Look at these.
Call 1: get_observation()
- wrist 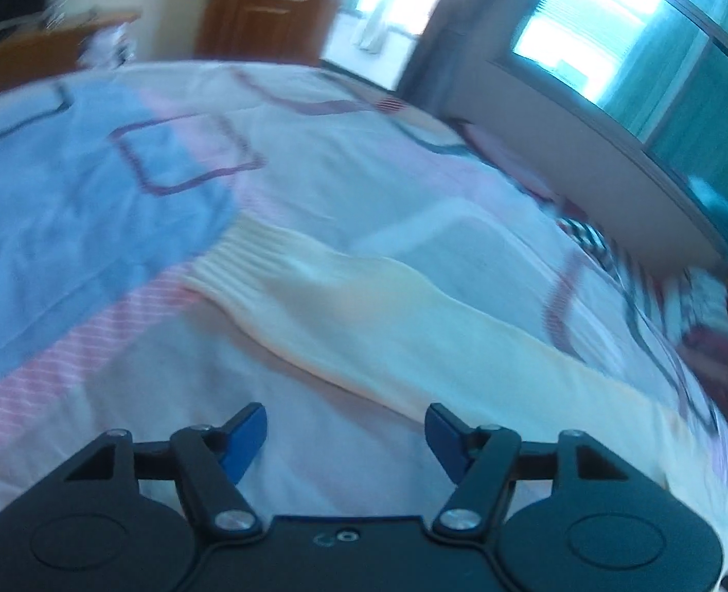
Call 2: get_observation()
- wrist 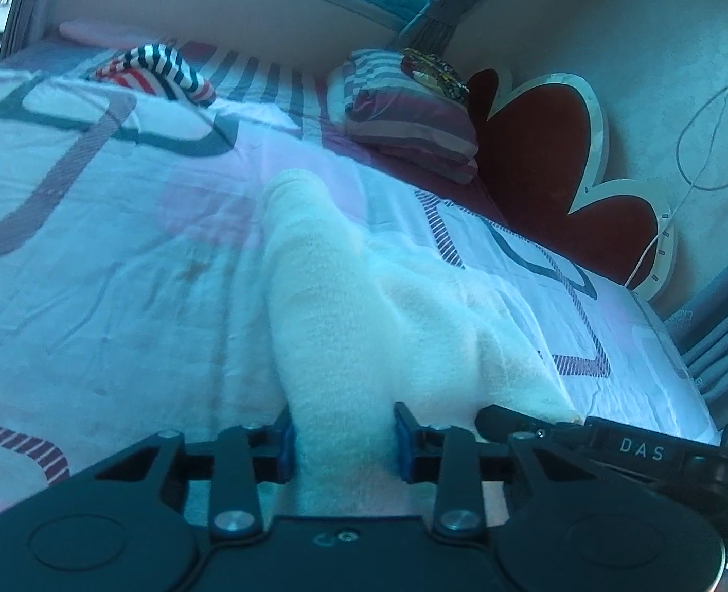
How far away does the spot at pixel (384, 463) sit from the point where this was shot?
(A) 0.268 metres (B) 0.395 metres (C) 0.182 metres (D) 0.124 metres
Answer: (D) 0.124 metres
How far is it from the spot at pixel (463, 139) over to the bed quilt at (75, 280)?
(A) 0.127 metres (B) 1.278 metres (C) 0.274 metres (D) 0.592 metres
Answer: (B) 1.278 metres
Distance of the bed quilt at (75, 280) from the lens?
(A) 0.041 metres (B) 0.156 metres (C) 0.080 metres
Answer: (B) 0.156 metres
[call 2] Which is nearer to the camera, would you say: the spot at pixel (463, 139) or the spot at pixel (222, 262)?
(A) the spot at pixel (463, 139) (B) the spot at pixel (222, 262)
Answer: (B) the spot at pixel (222, 262)
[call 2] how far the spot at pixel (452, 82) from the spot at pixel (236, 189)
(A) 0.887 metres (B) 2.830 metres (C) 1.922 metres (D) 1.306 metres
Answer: (D) 1.306 metres
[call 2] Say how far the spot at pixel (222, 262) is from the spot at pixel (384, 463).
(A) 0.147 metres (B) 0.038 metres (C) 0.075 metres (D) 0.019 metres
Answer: (A) 0.147 metres
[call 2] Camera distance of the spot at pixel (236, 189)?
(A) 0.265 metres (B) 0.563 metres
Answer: (A) 0.265 metres
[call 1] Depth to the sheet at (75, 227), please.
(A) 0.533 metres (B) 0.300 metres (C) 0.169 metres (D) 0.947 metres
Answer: (C) 0.169 metres
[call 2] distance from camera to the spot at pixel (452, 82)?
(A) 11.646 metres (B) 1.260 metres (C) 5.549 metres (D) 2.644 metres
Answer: (B) 1.260 metres
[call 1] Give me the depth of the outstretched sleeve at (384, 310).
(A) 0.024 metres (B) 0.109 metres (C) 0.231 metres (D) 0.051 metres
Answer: (C) 0.231 metres
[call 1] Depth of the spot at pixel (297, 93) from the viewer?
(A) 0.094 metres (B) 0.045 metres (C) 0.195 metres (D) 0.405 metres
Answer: (D) 0.405 metres
